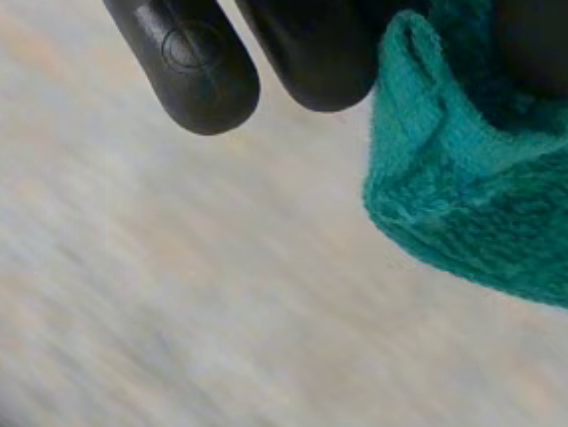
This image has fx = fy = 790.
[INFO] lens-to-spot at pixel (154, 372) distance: 60.3 cm.
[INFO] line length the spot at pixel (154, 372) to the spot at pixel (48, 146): 18.2 cm.
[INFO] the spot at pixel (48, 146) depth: 60.9 cm.
